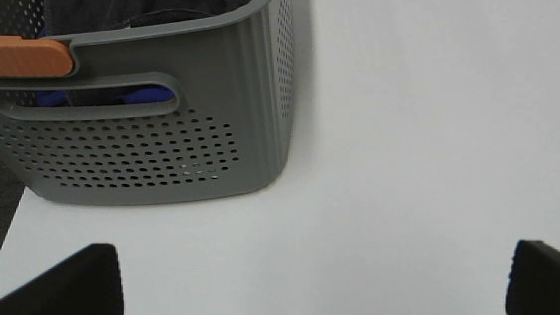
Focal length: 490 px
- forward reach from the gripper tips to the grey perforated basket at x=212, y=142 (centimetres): 25
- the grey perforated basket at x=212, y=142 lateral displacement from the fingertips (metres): 0.07 to the left
